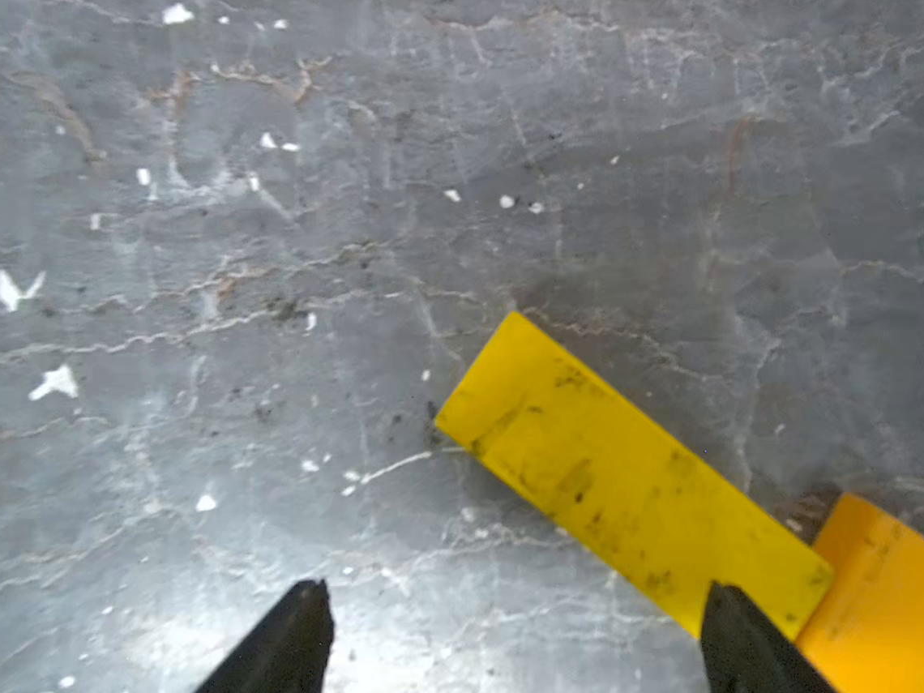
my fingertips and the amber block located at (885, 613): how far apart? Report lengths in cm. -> 8.4 cm.
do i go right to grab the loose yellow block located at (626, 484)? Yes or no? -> Yes.
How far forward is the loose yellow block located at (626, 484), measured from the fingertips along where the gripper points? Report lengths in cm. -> 2.9 cm.
